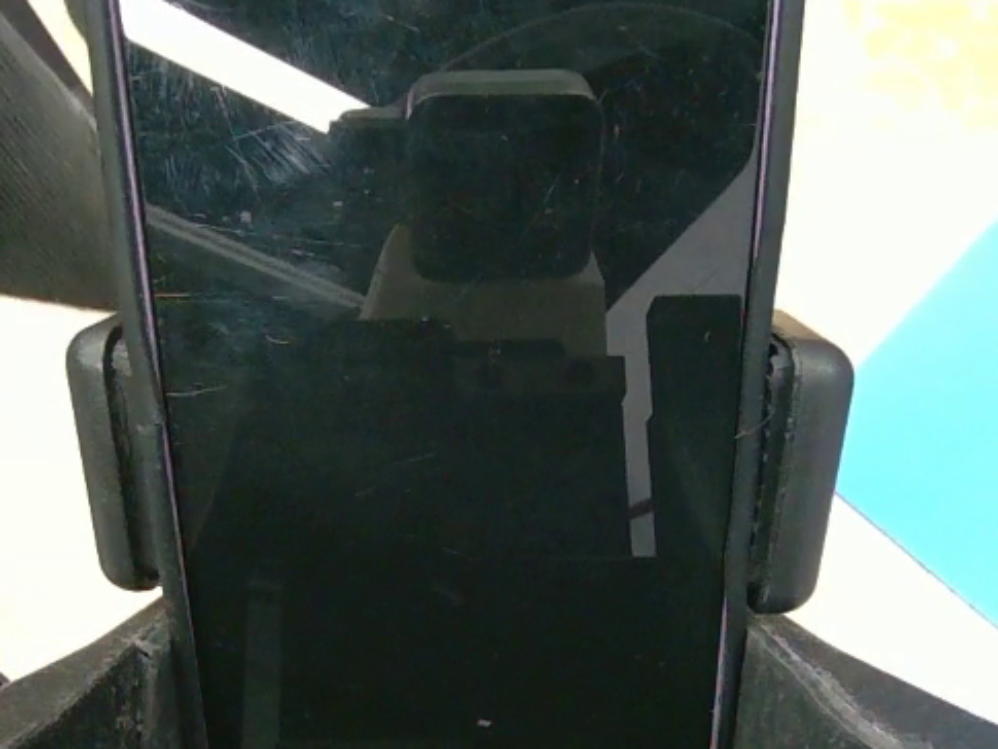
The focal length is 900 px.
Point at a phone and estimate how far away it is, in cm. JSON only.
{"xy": [449, 188], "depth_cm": 9.5}
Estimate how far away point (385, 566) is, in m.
0.11
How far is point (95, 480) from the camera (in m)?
0.11
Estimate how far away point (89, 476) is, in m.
0.11
